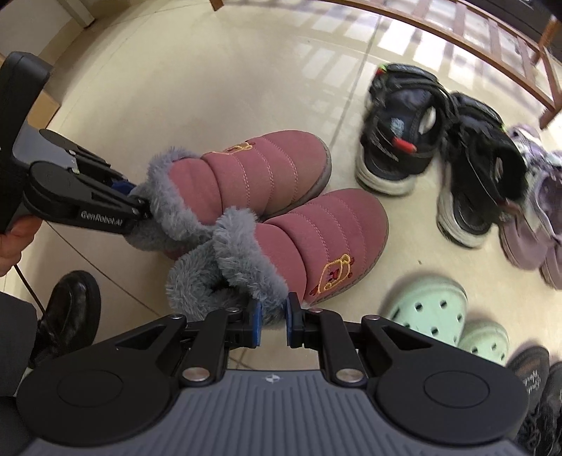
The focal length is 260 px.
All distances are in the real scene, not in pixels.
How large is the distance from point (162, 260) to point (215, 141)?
0.153 m

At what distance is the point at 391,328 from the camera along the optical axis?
0.080 m

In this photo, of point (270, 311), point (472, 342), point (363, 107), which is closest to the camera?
point (270, 311)

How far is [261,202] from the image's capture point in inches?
7.75

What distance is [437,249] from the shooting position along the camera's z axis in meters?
0.221

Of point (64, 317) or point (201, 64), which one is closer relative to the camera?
point (64, 317)

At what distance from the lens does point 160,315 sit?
26.1cm

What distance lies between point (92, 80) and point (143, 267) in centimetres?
52.8

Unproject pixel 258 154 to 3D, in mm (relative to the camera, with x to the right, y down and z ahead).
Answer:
(-15, -65, 197)

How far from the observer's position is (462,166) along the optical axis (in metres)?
0.193

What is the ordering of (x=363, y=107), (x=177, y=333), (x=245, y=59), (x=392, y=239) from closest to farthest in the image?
(x=177, y=333) → (x=392, y=239) → (x=363, y=107) → (x=245, y=59)

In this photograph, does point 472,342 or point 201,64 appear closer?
point 472,342

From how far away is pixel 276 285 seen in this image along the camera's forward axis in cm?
12.3

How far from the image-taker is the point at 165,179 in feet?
0.530

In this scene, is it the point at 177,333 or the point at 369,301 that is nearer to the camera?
the point at 177,333

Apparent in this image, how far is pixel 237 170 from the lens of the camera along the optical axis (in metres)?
0.184

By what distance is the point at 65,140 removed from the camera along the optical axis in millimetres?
159

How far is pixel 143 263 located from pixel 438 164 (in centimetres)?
35.3

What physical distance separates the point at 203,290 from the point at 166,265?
0.161 meters

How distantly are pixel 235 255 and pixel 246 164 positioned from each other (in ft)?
0.297

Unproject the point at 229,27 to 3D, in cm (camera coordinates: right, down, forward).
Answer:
(-8.6, -38.1, 35.5)

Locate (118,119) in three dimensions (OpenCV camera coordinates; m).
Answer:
(-0.268, -0.200, 0.351)

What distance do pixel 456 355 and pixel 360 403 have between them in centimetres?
3.4
